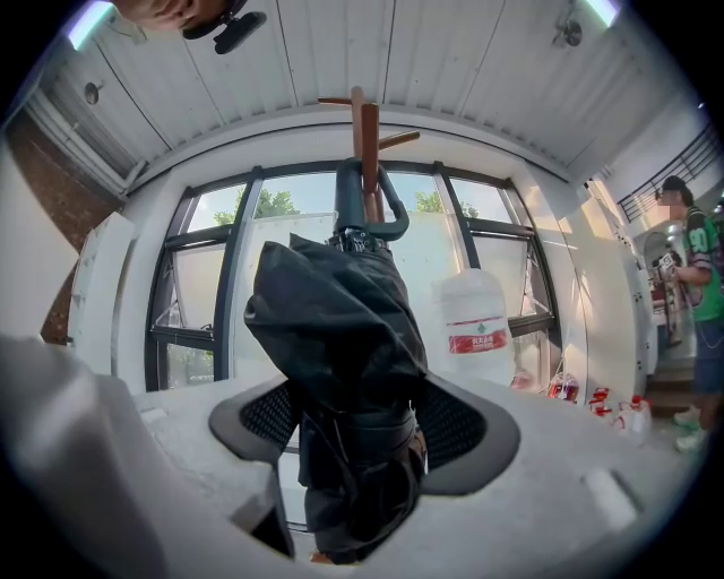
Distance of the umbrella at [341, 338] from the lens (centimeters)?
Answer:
8.9
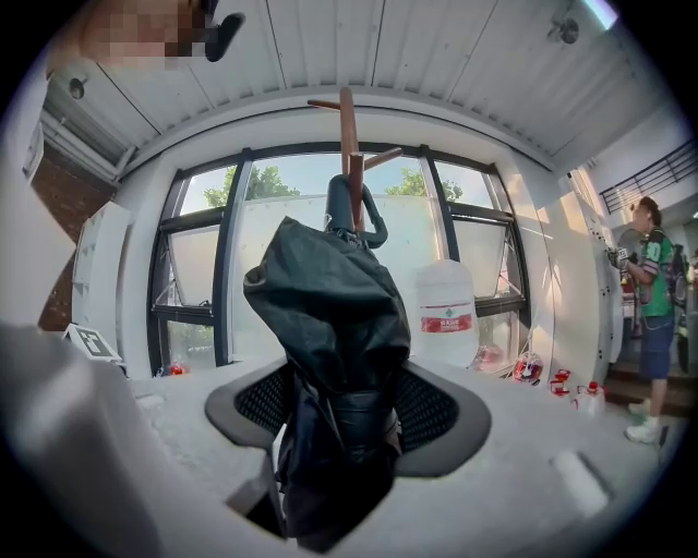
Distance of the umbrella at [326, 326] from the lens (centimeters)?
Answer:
9.0
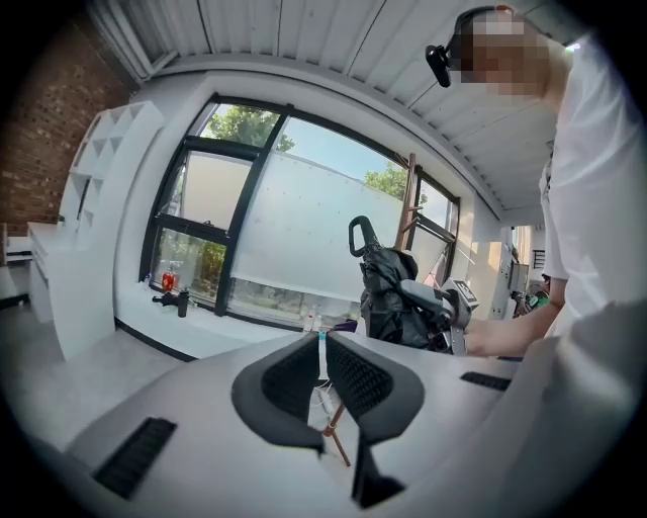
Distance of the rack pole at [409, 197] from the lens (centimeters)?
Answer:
60.1
